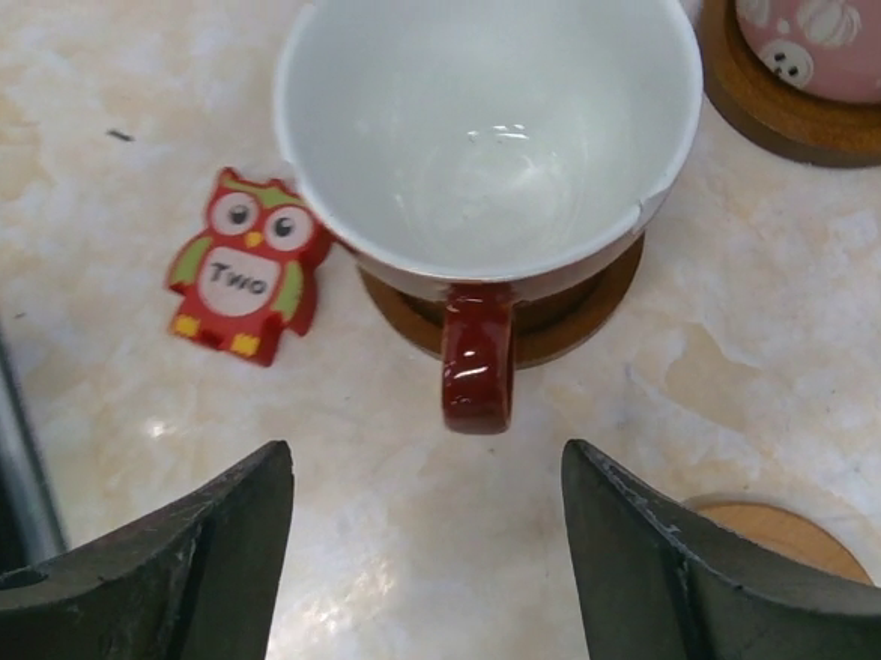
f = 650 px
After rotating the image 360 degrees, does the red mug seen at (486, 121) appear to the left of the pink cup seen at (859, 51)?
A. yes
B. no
A. yes

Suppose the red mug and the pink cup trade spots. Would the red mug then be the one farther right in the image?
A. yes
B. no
A. yes

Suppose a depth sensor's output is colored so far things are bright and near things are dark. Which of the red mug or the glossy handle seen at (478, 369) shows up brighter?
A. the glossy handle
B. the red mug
B. the red mug

